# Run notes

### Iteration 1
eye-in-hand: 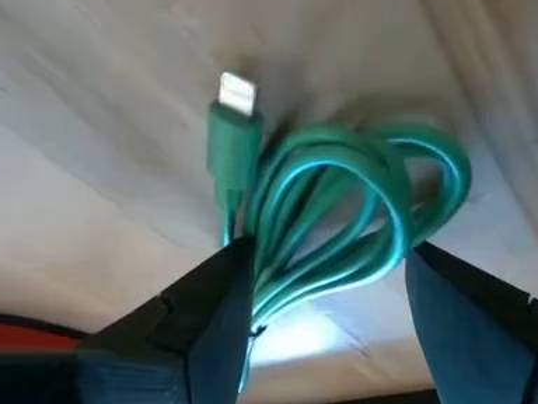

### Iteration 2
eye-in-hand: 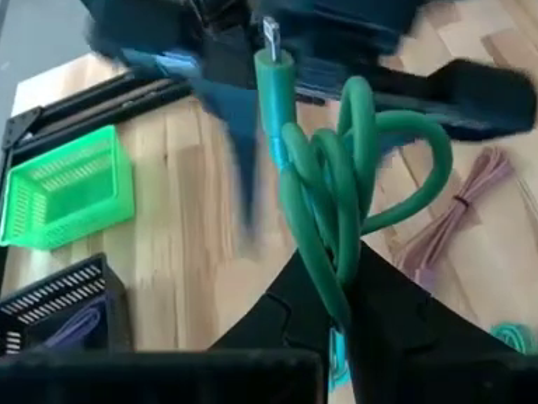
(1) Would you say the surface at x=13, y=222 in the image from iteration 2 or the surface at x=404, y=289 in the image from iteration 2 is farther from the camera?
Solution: the surface at x=13, y=222 in the image from iteration 2
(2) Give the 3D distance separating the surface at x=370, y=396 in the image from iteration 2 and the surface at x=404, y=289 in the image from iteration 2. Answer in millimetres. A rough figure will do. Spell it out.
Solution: nineteen millimetres
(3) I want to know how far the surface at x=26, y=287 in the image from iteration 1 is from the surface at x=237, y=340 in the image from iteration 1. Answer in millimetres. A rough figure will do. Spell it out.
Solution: ninety-two millimetres
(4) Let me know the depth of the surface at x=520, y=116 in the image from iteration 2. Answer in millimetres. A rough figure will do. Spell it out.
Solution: one hundred seventy-nine millimetres
